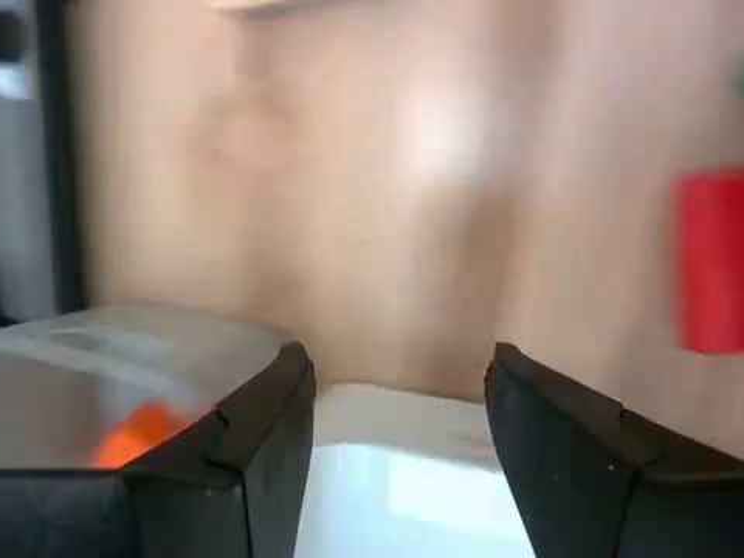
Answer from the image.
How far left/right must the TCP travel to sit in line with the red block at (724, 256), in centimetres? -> right by 10.8
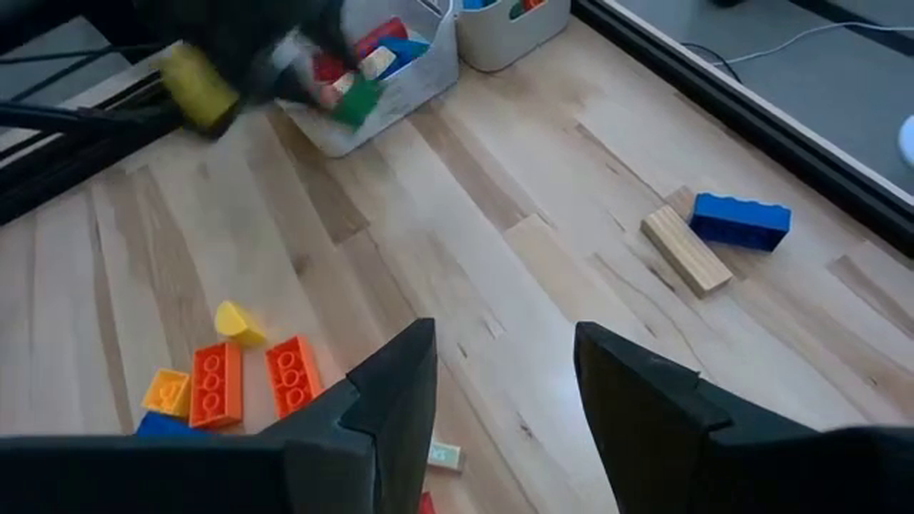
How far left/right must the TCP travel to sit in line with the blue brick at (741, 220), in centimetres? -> right by 19.3
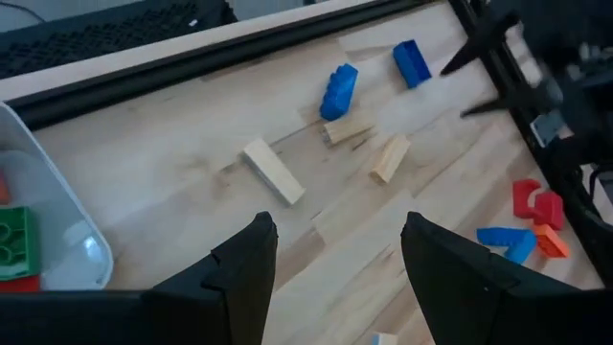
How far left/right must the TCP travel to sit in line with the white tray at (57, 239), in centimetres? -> left by 20.2
